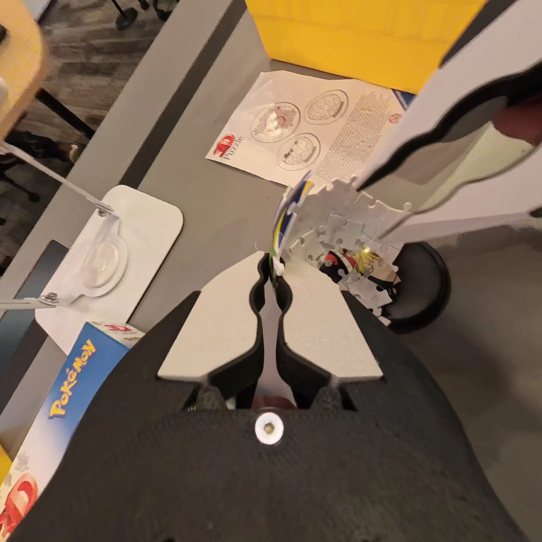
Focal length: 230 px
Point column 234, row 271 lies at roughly 11 centimetres from the camera.
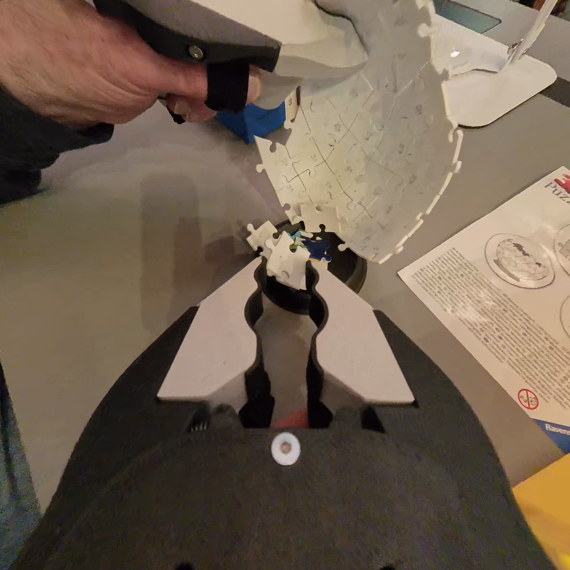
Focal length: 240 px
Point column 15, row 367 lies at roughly 17 centimetres from the camera.
